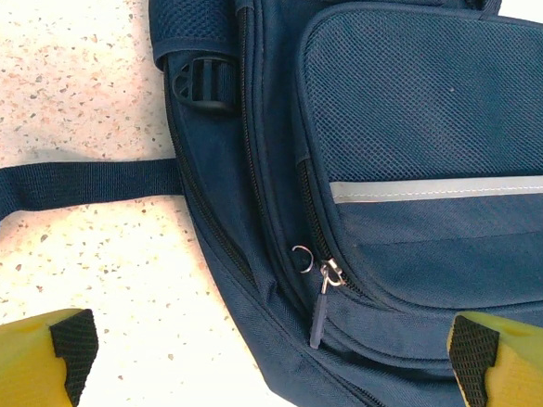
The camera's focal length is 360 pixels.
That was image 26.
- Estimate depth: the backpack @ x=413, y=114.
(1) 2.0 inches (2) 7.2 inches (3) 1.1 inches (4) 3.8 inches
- 2
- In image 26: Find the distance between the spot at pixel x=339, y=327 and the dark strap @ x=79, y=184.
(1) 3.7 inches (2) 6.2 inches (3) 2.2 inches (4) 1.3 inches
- 2
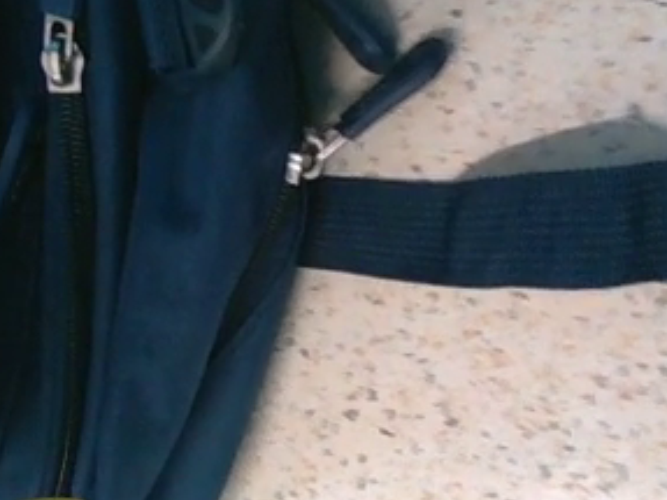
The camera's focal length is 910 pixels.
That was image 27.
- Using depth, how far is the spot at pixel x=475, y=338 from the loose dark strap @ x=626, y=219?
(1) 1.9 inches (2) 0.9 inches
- 1
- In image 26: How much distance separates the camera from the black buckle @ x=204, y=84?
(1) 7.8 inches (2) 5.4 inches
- 1
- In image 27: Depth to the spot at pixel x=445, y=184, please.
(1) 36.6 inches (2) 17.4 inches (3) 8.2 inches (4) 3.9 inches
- 3
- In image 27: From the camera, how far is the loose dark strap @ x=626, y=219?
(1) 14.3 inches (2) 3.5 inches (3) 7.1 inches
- 3
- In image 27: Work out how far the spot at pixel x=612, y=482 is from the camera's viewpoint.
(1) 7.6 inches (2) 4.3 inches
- 1
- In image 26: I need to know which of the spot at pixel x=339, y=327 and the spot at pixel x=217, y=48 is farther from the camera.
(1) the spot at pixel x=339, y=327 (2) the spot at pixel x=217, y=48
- 2
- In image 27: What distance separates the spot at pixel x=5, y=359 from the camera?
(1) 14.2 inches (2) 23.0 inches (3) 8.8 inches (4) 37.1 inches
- 3
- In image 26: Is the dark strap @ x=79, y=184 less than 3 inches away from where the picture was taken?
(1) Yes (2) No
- 2
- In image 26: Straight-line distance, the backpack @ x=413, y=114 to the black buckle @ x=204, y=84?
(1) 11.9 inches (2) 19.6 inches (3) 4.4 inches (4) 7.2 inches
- 3
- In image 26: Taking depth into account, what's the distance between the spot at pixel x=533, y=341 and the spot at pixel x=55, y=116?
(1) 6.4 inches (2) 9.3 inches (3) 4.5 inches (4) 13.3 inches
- 2
